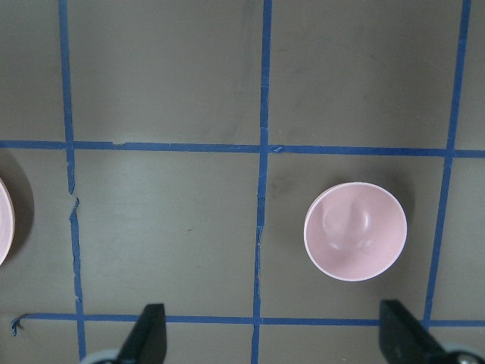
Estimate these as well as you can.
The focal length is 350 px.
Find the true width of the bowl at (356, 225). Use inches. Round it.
Best guess: 5 inches.

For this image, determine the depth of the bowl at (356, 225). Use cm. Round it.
The camera is 46 centimeters from the bowl at (356, 225).

